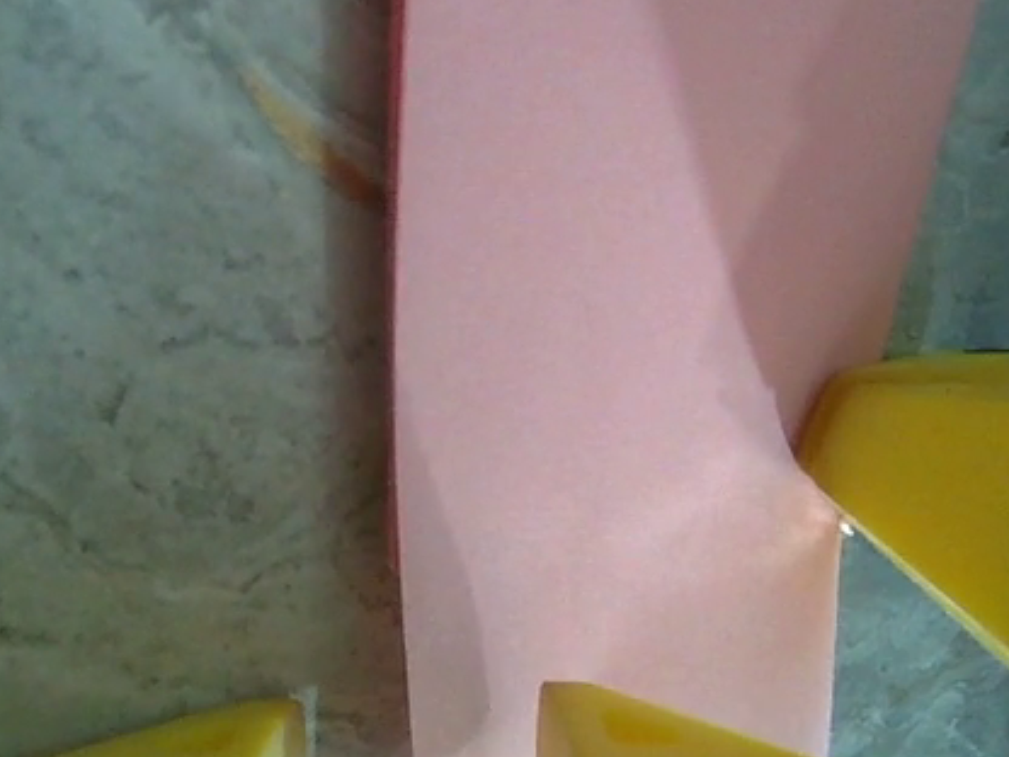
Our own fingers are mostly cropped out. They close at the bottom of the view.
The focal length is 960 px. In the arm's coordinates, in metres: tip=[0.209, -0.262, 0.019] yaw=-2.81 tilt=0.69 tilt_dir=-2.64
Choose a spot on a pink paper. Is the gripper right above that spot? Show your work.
Pink paper: pixel (687, 8)
Going straight down, the gripper lands at: (371, 703)
Offset right in the image ≈ 0.038 m
Offset up in the image ≈ 0.067 m
Image right, in the arm's axes = (cos(yaw), sin(yaw)) = (cos(-2.81), sin(-2.81)) = (-0.946, -0.326)
Image up, in the arm's axes = (-sin(yaw), cos(yaw)) = (0.326, -0.946)
Move = offset right * image right + offset up * image up = 0.038 * (-0.946, -0.326) + 0.067 * (0.326, -0.946) = (-0.014, -0.076) m
New position = tip + move = (0.209, -0.262) + (-0.014, -0.076) = (0.195, -0.338) m
Length of the move = sqrt((-0.014)^2 + (-0.076)^2) = 0.077 m
Lined up (within 0.02 m)? 0.077 >= 0.02, so no
